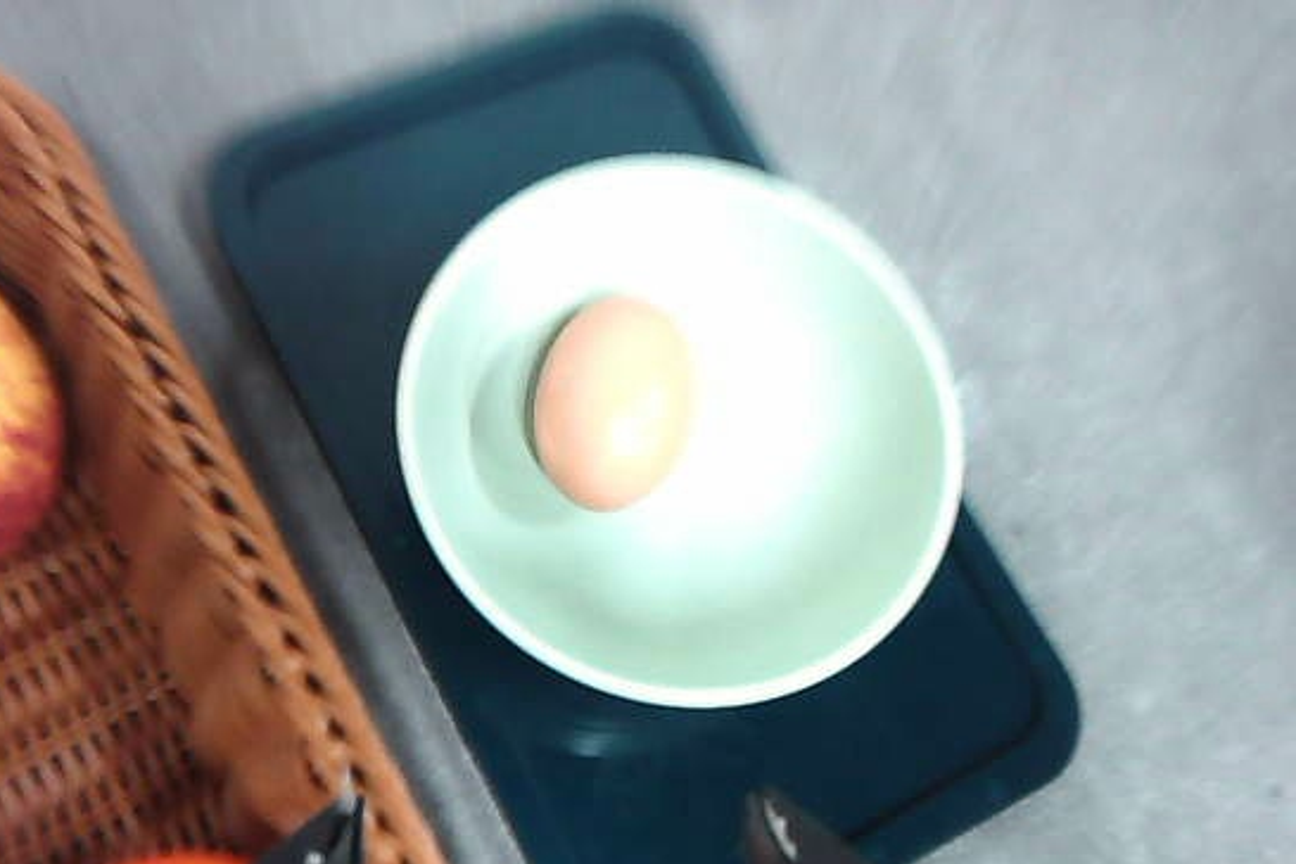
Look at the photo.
> What's the actual width across the egg @ (613, 409)?
4.3 cm
> How far away does the basket sit from the point where this was shot?
27.5 cm
